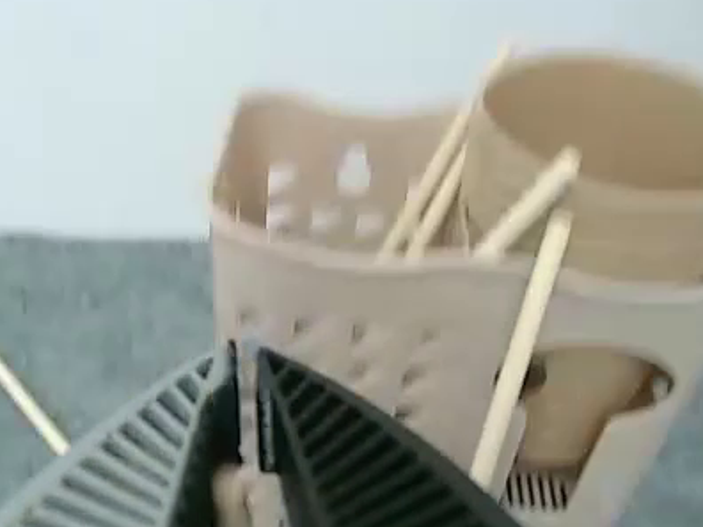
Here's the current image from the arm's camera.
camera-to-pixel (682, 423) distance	31 centimetres
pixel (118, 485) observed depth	9 centimetres
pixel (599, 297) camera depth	20 centimetres
